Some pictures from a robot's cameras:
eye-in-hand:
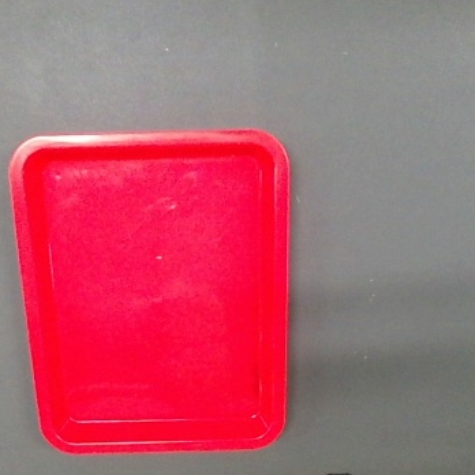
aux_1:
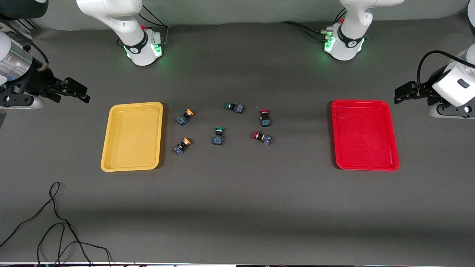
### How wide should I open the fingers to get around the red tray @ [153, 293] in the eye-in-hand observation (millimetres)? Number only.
269

